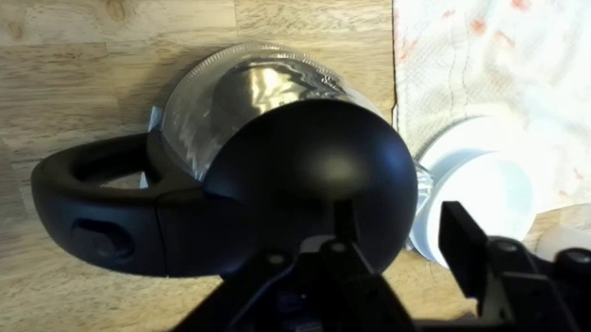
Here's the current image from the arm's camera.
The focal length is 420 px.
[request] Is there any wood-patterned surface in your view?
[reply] Yes, there is.
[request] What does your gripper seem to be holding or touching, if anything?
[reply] It's hard to tell whether the gripper is touching anything, but its fingers are right by the kettle's black top.
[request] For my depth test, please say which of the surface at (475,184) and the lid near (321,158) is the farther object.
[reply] The surface at (475,184)
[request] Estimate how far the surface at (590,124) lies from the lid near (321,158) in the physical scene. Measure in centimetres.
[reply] About 45.6 cm
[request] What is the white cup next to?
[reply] The white cup is next to the kettle, near its spout.
